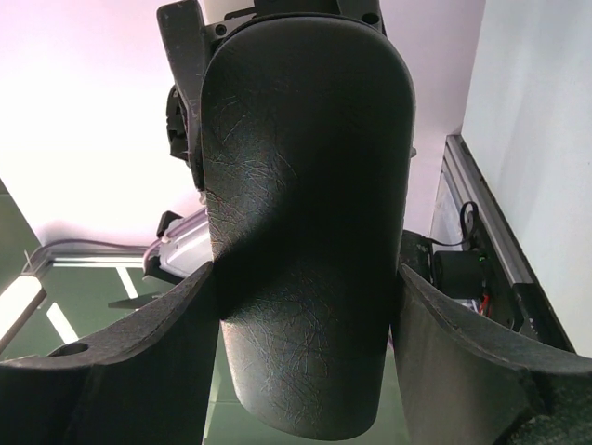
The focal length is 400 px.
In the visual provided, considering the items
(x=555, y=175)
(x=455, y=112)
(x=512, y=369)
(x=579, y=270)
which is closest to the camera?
(x=512, y=369)

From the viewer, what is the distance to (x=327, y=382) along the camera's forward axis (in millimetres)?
142

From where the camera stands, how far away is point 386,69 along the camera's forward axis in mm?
105

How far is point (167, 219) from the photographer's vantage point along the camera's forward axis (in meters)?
0.51

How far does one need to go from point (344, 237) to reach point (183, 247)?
0.36m

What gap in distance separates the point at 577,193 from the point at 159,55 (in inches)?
25.26

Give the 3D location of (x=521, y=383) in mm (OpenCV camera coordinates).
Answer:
(32, 23, 55)

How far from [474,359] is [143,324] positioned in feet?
0.22

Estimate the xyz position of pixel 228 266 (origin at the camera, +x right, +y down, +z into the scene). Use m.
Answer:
(-0.022, 0.014, 0.132)

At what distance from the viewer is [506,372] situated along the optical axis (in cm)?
6.0

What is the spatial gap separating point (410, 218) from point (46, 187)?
2.613 feet

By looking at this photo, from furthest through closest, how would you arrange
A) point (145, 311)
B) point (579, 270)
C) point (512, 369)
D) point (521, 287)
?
point (521, 287), point (579, 270), point (145, 311), point (512, 369)

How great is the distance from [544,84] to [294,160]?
1.202 feet

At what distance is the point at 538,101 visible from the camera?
0.38 m

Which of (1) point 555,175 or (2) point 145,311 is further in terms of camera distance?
(1) point 555,175

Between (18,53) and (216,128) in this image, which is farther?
(18,53)

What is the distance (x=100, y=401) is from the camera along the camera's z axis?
6.0 cm

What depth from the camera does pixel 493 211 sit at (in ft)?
1.65

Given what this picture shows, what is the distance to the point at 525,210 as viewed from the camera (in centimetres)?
41.2

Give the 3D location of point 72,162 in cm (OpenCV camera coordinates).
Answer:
(-46.1, -12.4, 84.2)

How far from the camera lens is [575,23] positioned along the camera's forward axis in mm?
317

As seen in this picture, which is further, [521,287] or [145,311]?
[521,287]

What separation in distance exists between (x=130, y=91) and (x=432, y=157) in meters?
0.57
